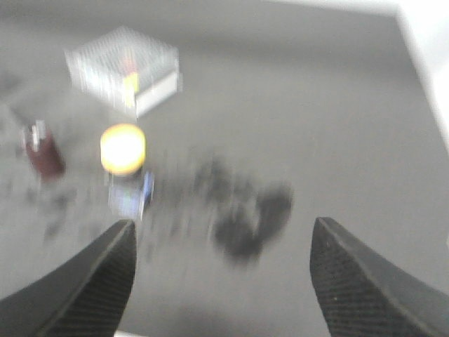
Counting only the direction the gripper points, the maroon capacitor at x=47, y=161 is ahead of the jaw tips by 9.2 in.
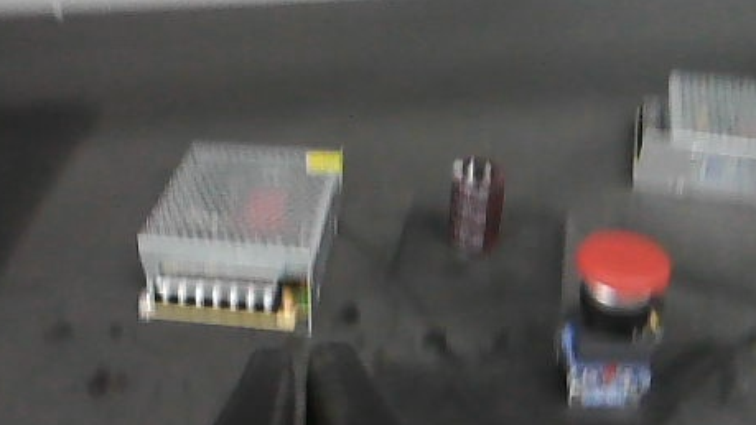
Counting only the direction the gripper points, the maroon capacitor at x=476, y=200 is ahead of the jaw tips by 12.8 in.
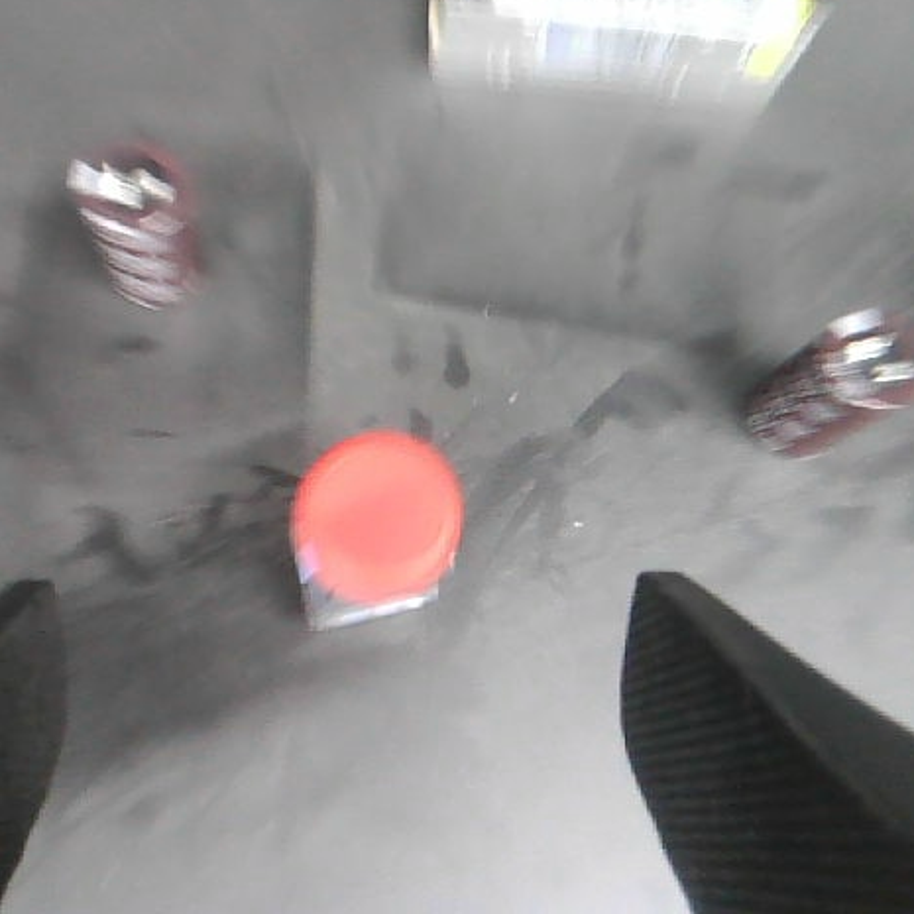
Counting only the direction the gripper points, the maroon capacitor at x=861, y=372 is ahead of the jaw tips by 6.0 in.
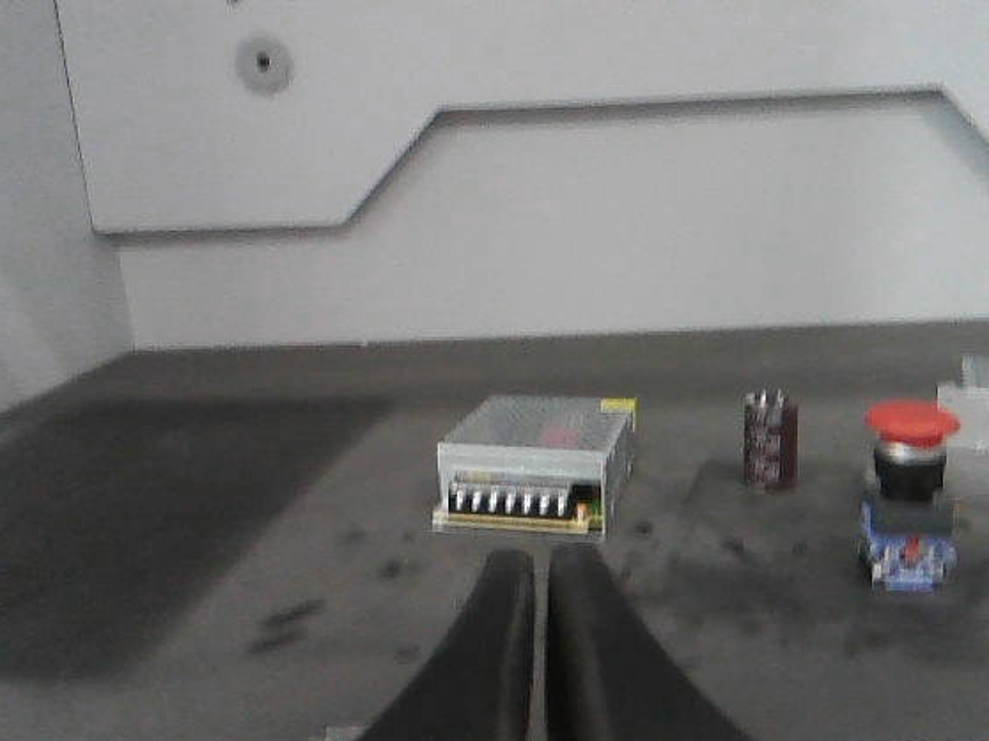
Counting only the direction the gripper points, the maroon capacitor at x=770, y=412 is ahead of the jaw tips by 14.1 in.
